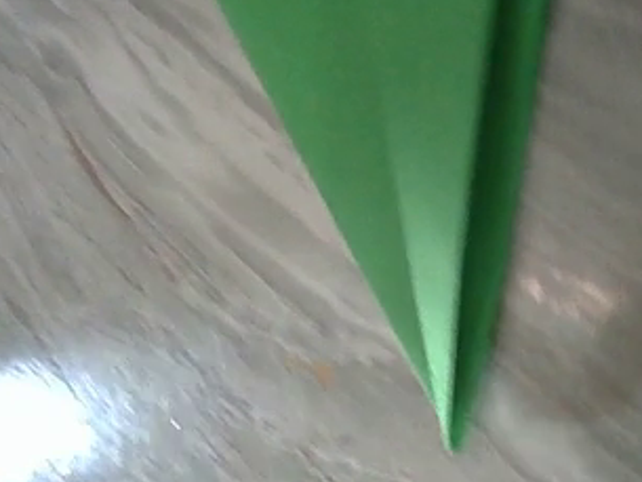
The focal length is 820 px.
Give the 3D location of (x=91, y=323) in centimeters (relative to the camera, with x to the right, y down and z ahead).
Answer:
(-4.9, 1.8, 17.8)

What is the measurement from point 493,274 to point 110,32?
0.083m

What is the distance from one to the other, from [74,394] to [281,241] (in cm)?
8.8

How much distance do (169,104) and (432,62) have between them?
0.056 m

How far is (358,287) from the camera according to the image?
122 millimetres

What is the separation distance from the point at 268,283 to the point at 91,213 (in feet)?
0.162

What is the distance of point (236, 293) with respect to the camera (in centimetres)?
14.2

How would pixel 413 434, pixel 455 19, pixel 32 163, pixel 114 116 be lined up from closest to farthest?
pixel 455 19 < pixel 413 434 < pixel 114 116 < pixel 32 163

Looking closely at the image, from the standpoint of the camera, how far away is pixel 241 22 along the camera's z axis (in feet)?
0.405

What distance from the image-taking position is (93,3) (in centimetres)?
14.8

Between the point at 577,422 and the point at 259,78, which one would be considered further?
the point at 259,78

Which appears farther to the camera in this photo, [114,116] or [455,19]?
[114,116]

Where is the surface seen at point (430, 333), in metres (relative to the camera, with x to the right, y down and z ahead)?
(0.015, 0.013, 0.111)

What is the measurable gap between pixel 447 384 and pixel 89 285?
93 millimetres

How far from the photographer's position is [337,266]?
12.4 centimetres

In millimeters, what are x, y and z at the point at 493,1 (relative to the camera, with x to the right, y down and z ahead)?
(20, -27, 94)

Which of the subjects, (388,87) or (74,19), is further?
(74,19)

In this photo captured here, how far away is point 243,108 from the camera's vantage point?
0.424ft

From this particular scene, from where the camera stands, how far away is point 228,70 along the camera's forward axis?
12.9 centimetres

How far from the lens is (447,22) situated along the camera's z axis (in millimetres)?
98

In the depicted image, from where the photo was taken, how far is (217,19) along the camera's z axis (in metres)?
0.128

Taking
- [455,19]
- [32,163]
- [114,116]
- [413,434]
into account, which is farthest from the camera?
[32,163]

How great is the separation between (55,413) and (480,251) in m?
0.136
